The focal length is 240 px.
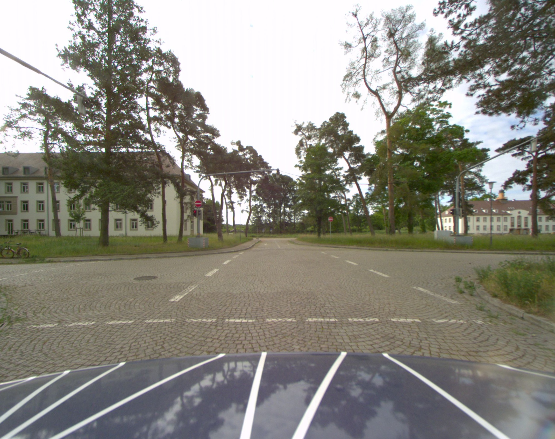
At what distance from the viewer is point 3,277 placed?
8.45 metres

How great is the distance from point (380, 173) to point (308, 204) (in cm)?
1072

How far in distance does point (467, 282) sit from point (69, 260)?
756 inches

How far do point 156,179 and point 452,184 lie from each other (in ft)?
191

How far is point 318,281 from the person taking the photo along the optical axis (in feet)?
25.7

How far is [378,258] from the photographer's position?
49.9 feet

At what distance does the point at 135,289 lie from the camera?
6.72 m

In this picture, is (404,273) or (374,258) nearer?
(404,273)

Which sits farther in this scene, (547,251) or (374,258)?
(547,251)

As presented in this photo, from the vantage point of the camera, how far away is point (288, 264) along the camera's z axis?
11928mm

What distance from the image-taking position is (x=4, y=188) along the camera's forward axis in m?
41.9

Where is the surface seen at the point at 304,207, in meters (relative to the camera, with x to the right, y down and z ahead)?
(3.79, -1.67, 35.16)

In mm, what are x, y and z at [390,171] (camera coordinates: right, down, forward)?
(11248, -4783, 24831)

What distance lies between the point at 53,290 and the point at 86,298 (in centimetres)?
196

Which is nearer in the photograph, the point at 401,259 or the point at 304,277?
the point at 304,277

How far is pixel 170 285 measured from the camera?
7140 millimetres

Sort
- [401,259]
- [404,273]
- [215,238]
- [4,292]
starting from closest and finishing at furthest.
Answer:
[4,292] → [404,273] → [401,259] → [215,238]

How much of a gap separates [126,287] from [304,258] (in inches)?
400

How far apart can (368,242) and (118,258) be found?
21.9 meters

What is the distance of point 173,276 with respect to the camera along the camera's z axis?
8.59 metres

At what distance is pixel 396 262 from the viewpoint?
1298 centimetres

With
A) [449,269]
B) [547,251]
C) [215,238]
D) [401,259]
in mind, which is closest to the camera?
[449,269]

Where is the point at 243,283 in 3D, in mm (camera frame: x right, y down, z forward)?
(-1102, 2075, 7422)
